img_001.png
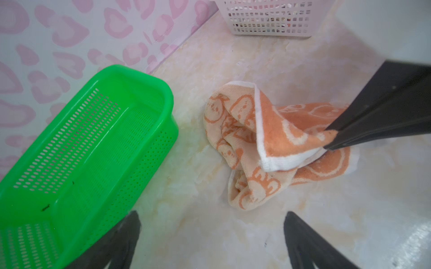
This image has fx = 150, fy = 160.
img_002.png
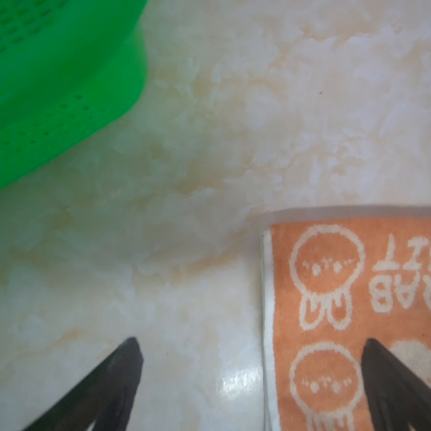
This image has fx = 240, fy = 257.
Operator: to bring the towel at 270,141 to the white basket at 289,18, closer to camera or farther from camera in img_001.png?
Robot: Farther.
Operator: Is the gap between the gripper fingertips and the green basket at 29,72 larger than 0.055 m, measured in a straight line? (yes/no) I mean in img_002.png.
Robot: Yes.
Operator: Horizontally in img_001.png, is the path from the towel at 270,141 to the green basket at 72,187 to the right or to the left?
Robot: Left.
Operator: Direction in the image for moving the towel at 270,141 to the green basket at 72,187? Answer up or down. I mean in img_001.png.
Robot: Down.
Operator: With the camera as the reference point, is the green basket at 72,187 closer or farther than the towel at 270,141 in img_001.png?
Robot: Farther.
